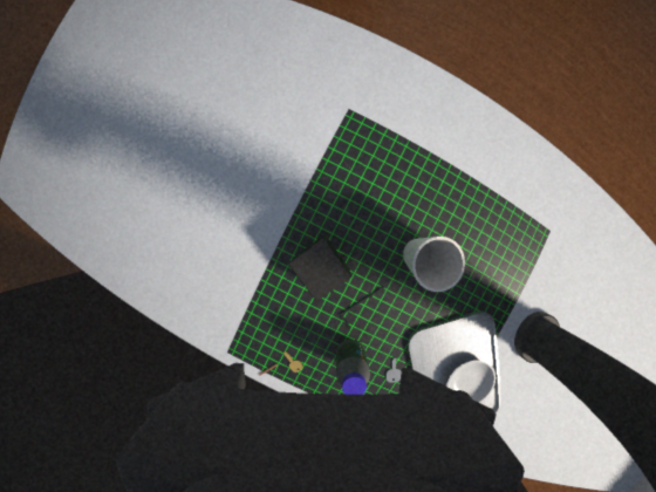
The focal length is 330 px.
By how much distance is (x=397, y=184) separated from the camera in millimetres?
470

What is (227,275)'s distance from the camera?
48.9 centimetres

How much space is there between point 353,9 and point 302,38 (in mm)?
788

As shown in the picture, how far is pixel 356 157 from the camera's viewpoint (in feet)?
1.54

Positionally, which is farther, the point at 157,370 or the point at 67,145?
the point at 157,370

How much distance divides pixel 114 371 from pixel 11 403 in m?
0.31

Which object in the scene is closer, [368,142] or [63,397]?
[368,142]

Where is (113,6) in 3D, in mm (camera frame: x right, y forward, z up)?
(-431, 447, 480)

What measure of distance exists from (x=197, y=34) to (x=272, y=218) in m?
0.35

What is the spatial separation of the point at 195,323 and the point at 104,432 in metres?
0.37

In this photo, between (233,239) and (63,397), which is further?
(63,397)

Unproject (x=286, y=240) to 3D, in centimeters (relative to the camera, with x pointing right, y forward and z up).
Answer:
(-6.0, 48.2, 0.8)

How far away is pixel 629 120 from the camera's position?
3.297 ft

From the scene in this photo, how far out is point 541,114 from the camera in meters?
1.03

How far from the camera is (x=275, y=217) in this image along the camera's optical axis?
1.572 ft

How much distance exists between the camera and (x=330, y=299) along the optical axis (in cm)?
48.8

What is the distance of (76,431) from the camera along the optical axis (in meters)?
0.47
